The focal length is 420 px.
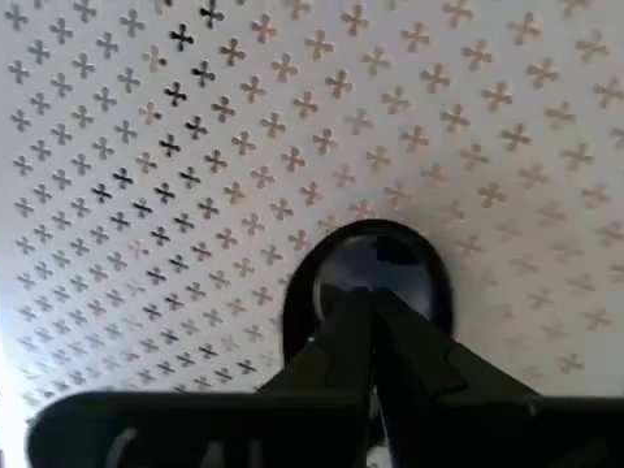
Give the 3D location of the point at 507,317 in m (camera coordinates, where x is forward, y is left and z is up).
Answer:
(0.115, -0.055, -0.024)

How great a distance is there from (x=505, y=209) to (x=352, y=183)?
1.60 inches

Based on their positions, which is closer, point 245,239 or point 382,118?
point 382,118

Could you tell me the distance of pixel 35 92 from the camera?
13.8cm

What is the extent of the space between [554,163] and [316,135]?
6.1 centimetres

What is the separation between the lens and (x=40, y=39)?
0.131 metres

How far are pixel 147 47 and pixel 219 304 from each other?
0.082 meters

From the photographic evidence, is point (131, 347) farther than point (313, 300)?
Yes

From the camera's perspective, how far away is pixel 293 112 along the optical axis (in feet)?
0.377

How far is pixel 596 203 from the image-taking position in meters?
0.099

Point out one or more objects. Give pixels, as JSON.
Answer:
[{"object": "round black mini plate", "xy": [367, 281]}]

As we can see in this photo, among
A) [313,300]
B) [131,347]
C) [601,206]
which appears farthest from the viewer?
[131,347]

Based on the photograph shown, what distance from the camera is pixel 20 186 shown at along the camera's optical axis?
6.08 inches

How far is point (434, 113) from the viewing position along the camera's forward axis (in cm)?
10.3

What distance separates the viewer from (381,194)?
114 millimetres

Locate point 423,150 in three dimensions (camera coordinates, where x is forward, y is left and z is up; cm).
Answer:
(10.7, -2.9, 2.2)

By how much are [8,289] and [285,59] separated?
14.9 centimetres

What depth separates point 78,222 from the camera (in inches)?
6.01
